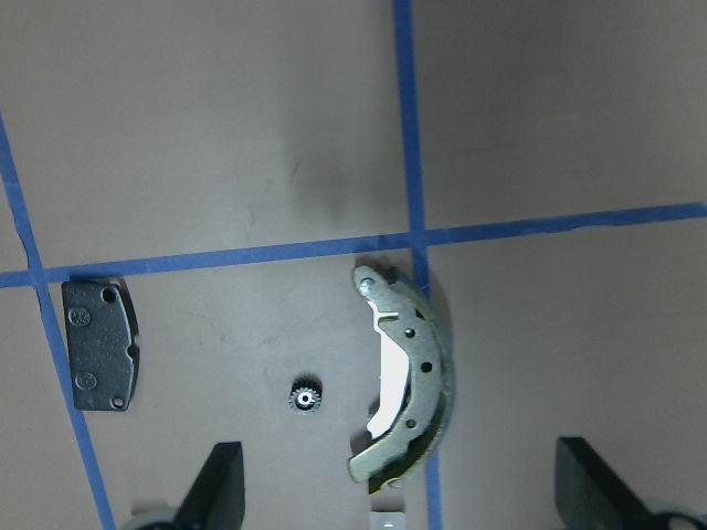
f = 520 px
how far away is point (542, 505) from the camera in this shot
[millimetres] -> Roughly 372 millimetres.
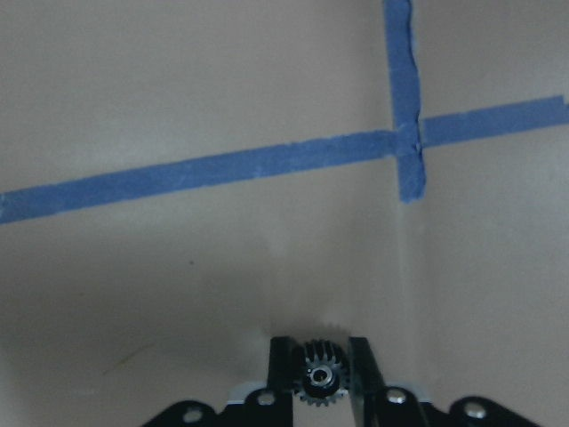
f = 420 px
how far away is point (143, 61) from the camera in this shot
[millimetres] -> Roughly 130 millimetres.
